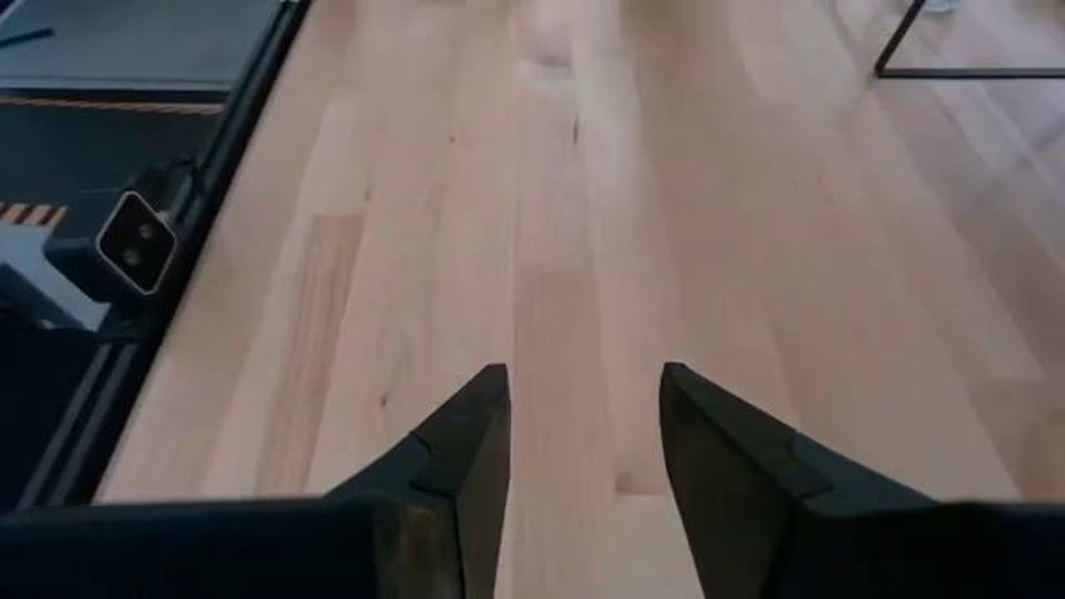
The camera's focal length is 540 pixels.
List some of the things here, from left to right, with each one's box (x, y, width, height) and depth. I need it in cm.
1. black metal frame: [18, 0, 295, 509], 24.3 cm
2. black camera: [43, 190, 135, 118], 26.8 cm
3. black metal frame: [874, 0, 191, 80], 44.1 cm

